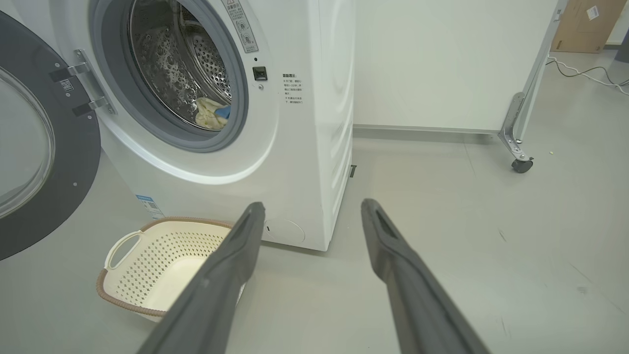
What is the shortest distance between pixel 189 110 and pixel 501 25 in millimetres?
997

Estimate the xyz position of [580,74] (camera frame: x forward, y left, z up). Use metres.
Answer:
(1.601, -1.845, 0.710)

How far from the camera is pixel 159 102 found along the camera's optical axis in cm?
57.8

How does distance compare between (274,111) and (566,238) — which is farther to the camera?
(566,238)

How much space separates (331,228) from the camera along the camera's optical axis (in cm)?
64.9

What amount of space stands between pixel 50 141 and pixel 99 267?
43.6cm

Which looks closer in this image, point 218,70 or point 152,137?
point 152,137

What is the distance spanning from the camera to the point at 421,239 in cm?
68.1

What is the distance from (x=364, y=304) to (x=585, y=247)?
2.013 ft

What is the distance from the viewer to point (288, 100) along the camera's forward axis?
1.294ft

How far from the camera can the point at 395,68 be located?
0.91 m

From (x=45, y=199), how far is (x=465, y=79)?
1231mm

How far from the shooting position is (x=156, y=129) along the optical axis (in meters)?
0.55

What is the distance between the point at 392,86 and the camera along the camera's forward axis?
0.95 m

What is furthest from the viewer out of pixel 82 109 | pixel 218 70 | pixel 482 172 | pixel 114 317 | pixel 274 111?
pixel 482 172

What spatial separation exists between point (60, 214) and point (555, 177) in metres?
1.42

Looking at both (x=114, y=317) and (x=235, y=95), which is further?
(x=114, y=317)

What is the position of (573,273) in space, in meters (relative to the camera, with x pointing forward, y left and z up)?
(0.564, -0.626, -0.232)

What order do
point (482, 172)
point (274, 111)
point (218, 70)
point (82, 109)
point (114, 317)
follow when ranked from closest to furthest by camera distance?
point (274, 111) → point (82, 109) → point (114, 317) → point (218, 70) → point (482, 172)

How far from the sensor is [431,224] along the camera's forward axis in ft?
2.36

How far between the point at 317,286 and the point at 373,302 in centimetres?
13.3

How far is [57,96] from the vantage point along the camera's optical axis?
0.44 m

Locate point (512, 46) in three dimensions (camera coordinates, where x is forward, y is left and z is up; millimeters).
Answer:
(799, -669, 441)
